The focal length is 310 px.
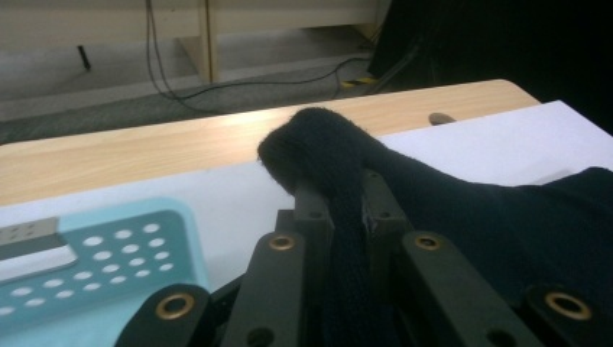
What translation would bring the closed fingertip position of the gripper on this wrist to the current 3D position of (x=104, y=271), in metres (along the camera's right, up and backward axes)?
(-0.136, -0.054, -0.081)

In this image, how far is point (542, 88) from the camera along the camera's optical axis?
1.122 m

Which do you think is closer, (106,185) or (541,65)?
(106,185)

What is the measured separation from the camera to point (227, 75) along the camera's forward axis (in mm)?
1569

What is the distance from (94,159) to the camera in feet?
1.044

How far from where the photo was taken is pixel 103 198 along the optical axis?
10.50 inches

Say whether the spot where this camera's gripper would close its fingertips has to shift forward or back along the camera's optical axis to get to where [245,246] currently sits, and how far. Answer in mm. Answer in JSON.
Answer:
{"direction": "forward", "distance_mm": 148}

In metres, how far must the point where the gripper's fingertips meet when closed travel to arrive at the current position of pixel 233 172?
0.214

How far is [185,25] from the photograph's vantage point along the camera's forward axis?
4.119ft

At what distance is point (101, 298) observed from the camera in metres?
0.212

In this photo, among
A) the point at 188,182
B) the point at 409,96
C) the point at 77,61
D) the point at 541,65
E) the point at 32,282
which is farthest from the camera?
the point at 77,61

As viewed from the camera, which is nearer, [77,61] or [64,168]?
[64,168]

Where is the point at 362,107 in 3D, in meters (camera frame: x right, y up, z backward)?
(0.080, 0.097, -0.460)

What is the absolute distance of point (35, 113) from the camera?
1192 mm

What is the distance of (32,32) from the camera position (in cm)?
102.2

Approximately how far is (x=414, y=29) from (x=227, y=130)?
1.319 metres

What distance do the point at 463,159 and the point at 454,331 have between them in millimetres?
383

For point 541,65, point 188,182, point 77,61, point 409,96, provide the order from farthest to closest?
point 77,61 > point 541,65 > point 409,96 > point 188,182

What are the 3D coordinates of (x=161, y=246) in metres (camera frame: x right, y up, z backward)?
(-0.092, -0.046, -0.196)

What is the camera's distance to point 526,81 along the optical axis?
1.167 m

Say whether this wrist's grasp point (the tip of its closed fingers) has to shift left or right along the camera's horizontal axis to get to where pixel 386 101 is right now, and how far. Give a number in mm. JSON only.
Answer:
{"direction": "right", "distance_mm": 113}

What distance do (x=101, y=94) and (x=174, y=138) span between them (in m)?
1.238

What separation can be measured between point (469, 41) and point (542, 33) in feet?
0.943

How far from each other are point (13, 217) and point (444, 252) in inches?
12.36

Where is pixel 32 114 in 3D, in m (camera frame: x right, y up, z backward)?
(-1.044, 0.223, -1.183)

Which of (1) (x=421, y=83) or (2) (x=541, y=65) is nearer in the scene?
(2) (x=541, y=65)

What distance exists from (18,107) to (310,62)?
1.326 m
